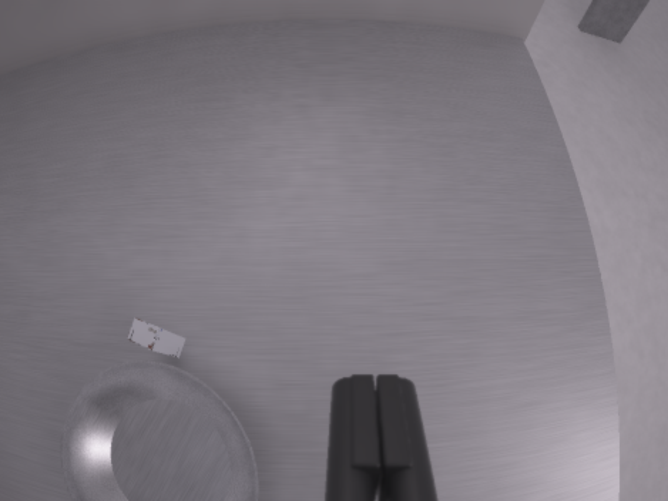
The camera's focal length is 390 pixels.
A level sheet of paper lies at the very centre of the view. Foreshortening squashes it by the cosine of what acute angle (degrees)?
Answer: 20
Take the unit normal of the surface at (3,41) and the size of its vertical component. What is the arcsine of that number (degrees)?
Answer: 0
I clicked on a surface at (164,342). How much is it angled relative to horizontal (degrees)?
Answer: 90
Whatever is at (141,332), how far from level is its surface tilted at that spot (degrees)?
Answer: 0
